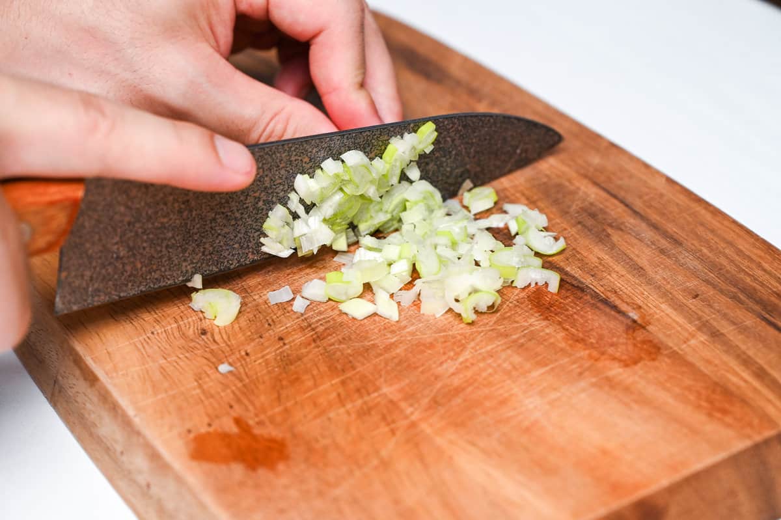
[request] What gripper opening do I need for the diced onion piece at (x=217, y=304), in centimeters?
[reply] 1.6 centimeters
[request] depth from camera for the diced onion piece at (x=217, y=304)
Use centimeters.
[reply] 37.8 centimeters
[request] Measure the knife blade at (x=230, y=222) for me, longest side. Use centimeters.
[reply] 17.0 centimeters
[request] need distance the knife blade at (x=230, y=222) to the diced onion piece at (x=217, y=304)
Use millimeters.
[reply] 28 millimeters
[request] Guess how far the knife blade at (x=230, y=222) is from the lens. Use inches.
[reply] 15.1 inches
